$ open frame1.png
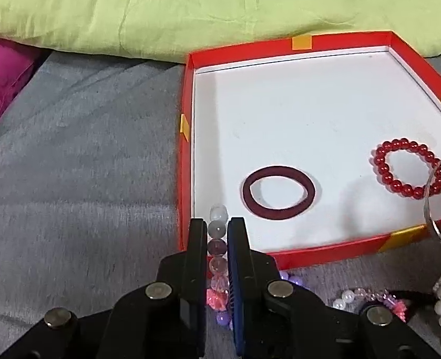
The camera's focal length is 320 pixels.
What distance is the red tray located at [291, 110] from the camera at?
30.1 centimeters
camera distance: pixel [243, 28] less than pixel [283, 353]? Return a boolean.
false
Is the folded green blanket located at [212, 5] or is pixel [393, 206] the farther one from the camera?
the folded green blanket located at [212, 5]
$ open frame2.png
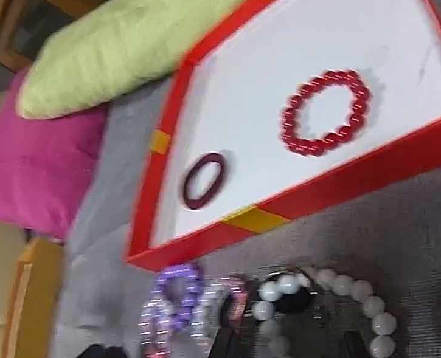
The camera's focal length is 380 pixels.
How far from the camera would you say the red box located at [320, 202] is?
18.2 centimeters
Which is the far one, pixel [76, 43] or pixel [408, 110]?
pixel [76, 43]
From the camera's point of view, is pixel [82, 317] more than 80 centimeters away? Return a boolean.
false
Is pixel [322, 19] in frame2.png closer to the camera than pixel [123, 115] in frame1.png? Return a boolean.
true
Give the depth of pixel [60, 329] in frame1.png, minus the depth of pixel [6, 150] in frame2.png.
-59.9 centimeters
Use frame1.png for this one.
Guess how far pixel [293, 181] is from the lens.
24.2 centimeters
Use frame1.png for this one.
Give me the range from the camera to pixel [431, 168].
23.0 centimeters
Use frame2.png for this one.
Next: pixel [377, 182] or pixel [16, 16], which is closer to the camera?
pixel [377, 182]
